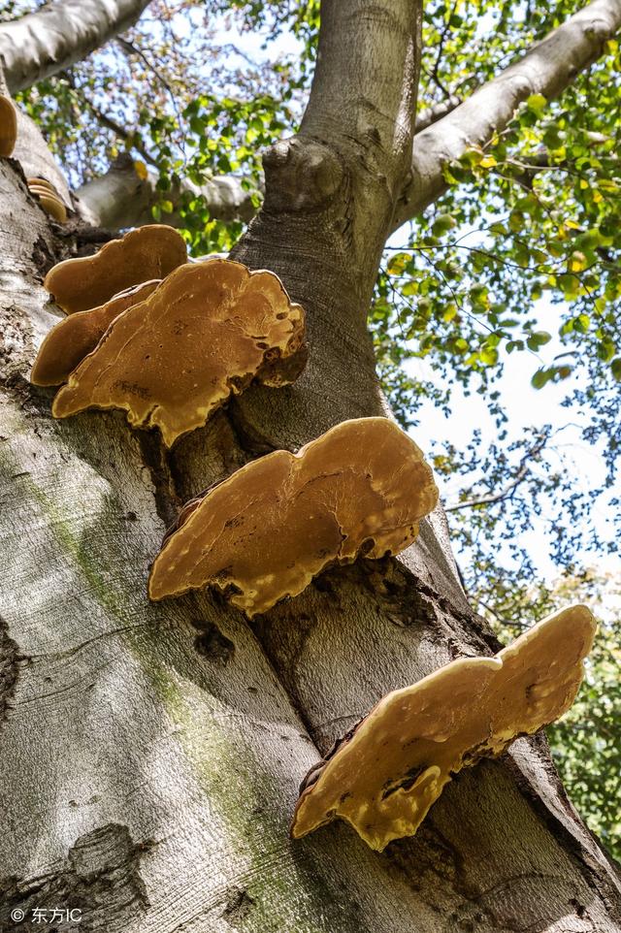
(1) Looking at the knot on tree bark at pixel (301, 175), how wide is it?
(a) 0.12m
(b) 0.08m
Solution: a
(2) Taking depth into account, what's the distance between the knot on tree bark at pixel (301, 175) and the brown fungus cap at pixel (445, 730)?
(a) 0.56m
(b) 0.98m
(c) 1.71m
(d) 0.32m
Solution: b
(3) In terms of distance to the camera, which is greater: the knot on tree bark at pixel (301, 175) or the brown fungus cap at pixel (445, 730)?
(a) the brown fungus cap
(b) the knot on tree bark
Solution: b
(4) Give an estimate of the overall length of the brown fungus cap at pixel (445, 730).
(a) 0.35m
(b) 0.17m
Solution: a
